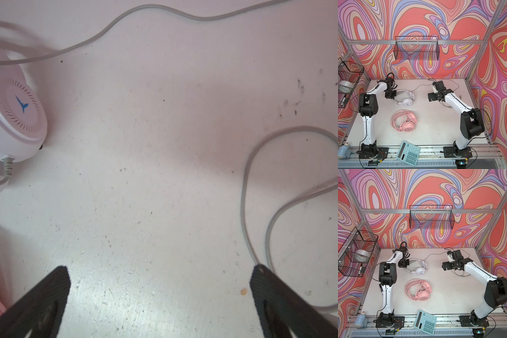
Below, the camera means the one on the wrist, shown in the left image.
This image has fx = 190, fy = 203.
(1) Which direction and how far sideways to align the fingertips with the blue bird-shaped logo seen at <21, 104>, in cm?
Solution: 14.8 cm to the left or so.
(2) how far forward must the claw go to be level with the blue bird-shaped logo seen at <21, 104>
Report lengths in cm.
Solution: 15.6 cm from the fingertips.
